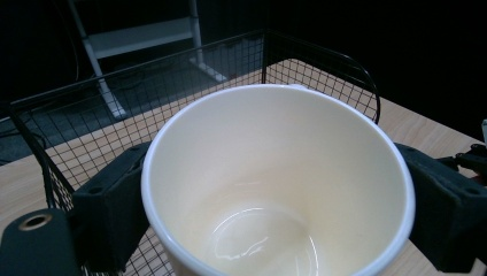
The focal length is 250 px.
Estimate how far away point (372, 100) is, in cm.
53.8
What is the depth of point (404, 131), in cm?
44.9
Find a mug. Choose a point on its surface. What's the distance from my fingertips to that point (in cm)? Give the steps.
Where the fingertips would meet: pixel (264, 154), depth: about 11.4 cm
Mug: pixel (275, 184), depth: about 12.6 cm
Ahead = object depth - fingertip depth = 12.6 - 11.4 = 1.2 cm
Right of the fingertips: about 0.6 cm
Down from the fingertips: about 1.6 cm
Straight-line distance = sqrt(ahead^2 + right^2 + down^2) = sqrt(1.2^2 + 0.6^2 + 1.6^2) = 2.1 cm
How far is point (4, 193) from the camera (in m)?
0.341
